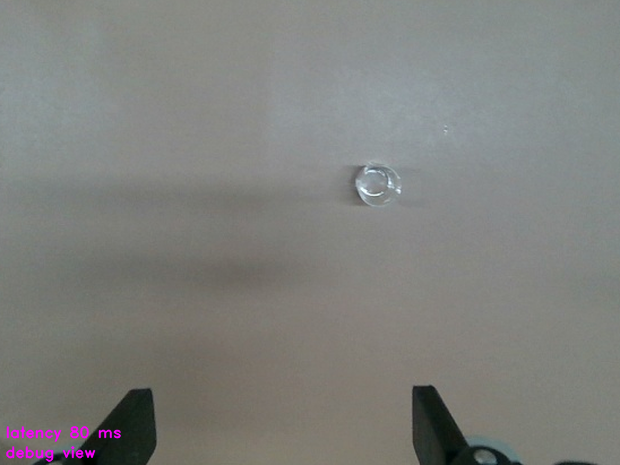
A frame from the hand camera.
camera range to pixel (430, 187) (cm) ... 54.6
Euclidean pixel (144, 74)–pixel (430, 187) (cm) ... 37.6
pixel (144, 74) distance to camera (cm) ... 52.8
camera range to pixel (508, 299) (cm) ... 57.1
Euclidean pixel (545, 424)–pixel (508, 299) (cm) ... 19.8
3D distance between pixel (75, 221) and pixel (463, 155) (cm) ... 50.0
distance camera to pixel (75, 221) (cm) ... 56.6
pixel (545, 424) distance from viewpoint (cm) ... 60.5
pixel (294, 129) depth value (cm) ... 53.6
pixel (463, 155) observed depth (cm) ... 53.8
